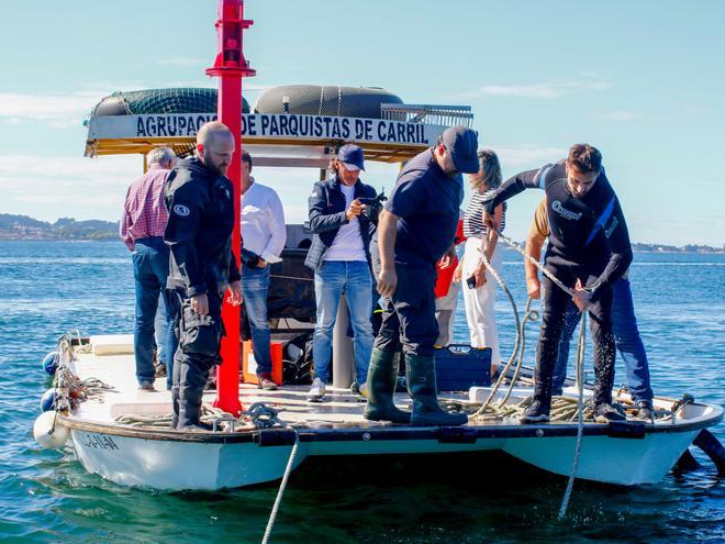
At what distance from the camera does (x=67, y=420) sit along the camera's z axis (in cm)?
755

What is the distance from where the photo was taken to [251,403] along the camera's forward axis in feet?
25.9

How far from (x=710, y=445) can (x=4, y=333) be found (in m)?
17.7

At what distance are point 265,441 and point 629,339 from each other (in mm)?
2625

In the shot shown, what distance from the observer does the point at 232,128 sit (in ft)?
23.2

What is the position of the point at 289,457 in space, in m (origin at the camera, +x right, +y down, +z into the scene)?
(-0.47, 1.20, 6.97)

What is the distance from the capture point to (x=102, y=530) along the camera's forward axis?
705cm

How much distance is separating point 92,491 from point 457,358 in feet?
9.70

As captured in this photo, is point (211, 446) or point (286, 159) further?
point (286, 159)

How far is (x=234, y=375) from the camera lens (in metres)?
7.28

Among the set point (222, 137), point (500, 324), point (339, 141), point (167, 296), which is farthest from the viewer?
point (500, 324)

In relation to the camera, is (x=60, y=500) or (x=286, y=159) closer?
(x=60, y=500)

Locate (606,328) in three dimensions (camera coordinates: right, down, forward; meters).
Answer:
(1.63, 0.37, 7.13)

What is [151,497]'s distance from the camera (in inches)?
288

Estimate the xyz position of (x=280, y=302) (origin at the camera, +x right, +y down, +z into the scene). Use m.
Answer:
(-0.75, 0.28, 9.90)

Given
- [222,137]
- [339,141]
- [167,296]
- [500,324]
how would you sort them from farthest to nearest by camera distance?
[500,324] > [339,141] > [167,296] > [222,137]

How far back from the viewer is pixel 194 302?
255 inches

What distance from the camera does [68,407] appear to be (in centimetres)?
799

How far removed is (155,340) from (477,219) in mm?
3290

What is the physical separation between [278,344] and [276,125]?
198 cm

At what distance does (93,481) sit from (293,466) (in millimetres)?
1844

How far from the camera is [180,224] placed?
6378 millimetres
